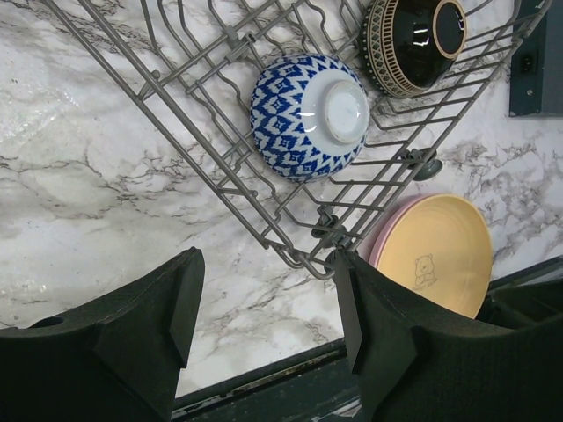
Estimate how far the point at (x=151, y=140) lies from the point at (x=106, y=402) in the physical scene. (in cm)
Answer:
23.0 centimeters
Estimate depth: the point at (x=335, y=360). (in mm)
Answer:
400 millimeters
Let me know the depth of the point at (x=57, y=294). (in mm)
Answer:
249 millimeters
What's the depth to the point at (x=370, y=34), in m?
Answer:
0.329 meters
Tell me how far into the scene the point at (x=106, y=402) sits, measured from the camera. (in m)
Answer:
0.072 meters
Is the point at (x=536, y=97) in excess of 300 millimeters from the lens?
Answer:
Yes
